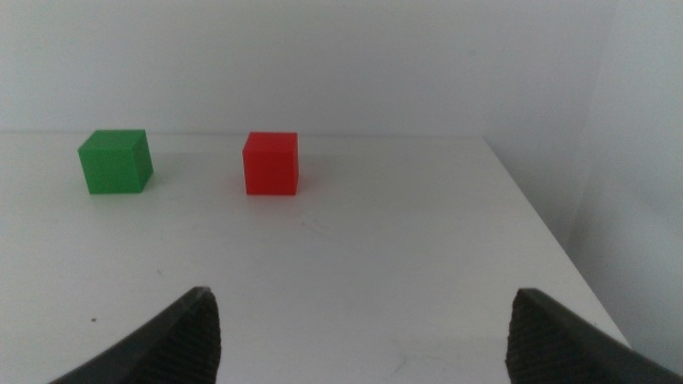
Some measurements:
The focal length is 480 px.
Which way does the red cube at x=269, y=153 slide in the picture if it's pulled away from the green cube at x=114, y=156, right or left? right
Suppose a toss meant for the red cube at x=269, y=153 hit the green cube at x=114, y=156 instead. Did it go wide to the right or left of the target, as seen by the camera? left
